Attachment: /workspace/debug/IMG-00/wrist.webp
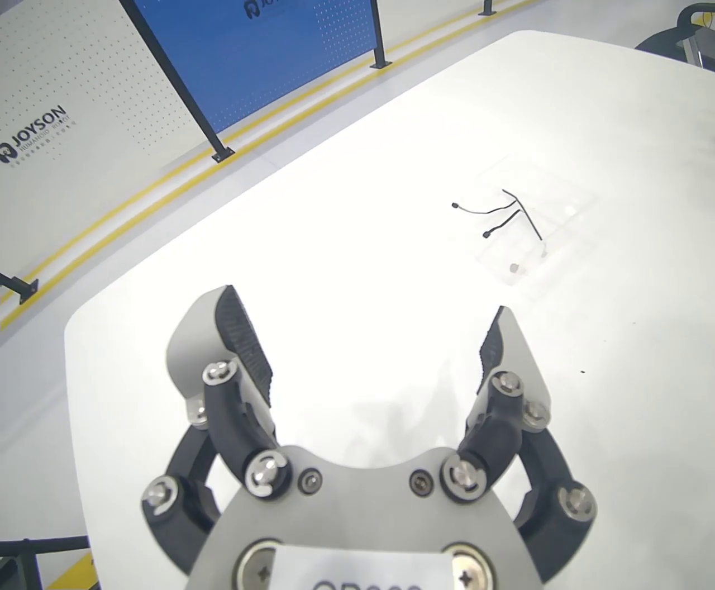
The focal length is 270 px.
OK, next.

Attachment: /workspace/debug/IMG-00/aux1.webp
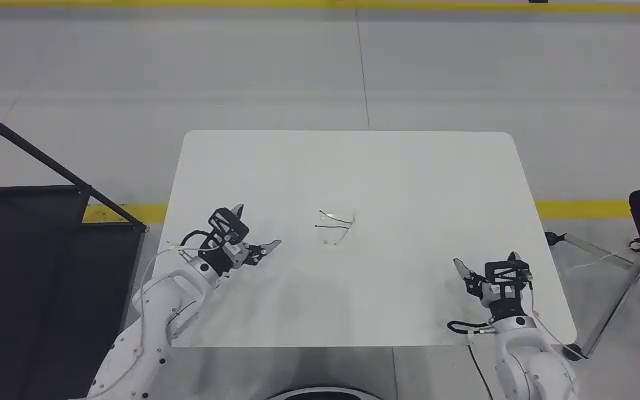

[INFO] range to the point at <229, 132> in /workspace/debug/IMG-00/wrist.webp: 177.1 centimetres
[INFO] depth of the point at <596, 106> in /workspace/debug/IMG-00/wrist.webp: 34.3 centimetres
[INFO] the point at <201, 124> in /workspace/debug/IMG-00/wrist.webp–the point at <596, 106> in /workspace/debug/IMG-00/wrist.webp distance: 193.5 centimetres
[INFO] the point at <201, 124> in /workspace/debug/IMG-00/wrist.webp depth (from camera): 154.6 centimetres
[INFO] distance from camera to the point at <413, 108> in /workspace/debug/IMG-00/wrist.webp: 42.7 centimetres
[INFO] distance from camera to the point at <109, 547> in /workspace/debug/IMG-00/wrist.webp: 17.6 centimetres
